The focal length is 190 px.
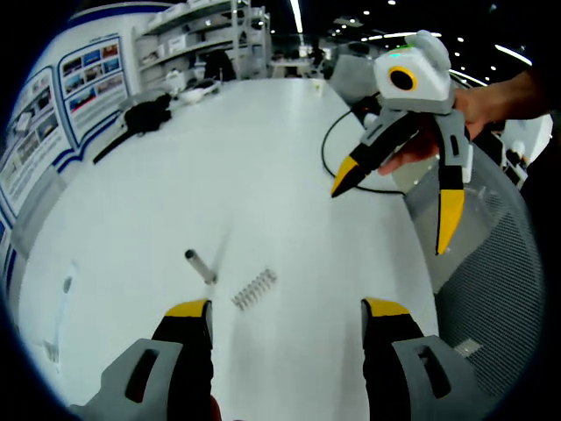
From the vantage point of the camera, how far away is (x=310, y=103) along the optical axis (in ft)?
2.039

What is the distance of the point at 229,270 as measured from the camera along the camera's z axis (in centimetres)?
19.8

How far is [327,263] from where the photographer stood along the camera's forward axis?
8.01 inches

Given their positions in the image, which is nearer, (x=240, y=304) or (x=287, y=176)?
(x=240, y=304)

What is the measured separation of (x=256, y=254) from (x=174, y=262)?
4.22 inches

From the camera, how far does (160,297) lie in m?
0.168

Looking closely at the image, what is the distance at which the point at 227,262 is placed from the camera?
0.204 meters

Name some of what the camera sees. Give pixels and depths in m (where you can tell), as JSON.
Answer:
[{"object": "pin", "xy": [200, 266], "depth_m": 0.158}, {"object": "mesh chair", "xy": [500, 290]}]

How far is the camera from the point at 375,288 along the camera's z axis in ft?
0.589

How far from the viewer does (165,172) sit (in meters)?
0.333

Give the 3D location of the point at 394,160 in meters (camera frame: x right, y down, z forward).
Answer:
(0.131, -0.064, 0.186)

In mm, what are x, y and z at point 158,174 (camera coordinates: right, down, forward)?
(-273, -88, 331)

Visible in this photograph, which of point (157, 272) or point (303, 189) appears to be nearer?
point (157, 272)

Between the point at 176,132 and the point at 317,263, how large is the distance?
0.579 meters

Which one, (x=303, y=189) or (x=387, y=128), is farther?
(x=303, y=189)

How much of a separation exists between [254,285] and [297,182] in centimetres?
17.6

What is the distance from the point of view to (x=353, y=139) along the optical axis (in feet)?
1.360

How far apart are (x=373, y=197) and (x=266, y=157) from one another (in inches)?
8.33
